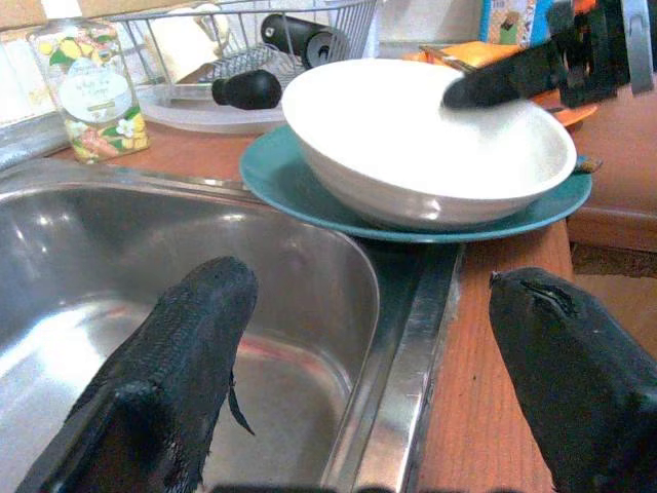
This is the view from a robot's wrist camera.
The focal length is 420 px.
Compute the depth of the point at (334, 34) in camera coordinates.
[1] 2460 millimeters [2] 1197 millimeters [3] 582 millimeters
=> [3] 582 millimeters
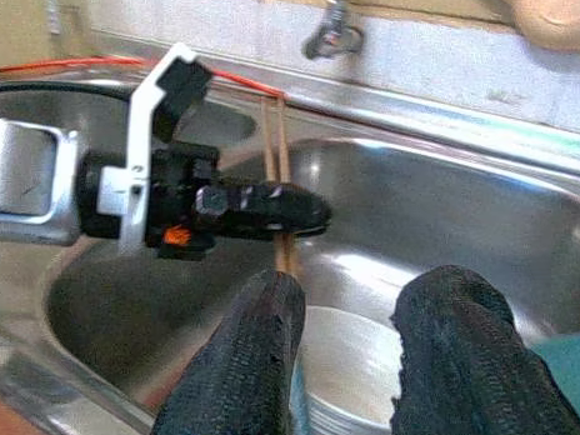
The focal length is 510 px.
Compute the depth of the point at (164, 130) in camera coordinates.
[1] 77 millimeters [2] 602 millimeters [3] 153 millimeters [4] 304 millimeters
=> [4] 304 millimeters
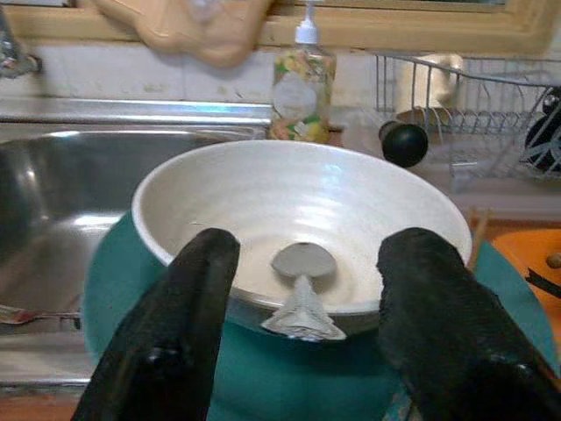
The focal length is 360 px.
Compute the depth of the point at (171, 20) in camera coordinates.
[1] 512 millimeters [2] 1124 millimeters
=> [1] 512 millimeters
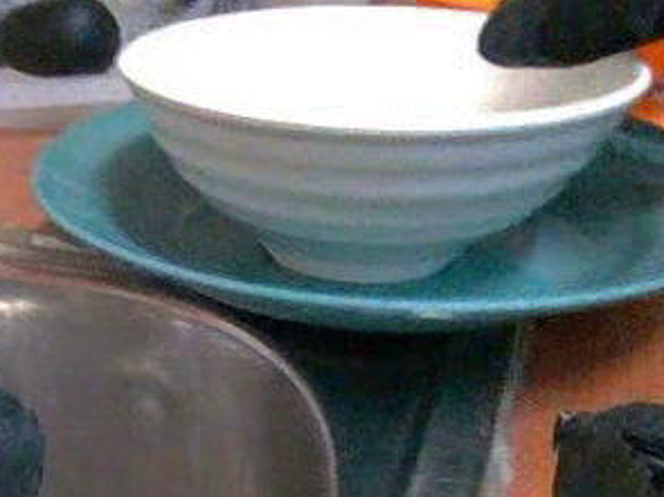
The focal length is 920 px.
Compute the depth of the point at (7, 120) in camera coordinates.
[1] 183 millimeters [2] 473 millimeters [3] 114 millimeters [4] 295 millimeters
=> [2] 473 millimeters
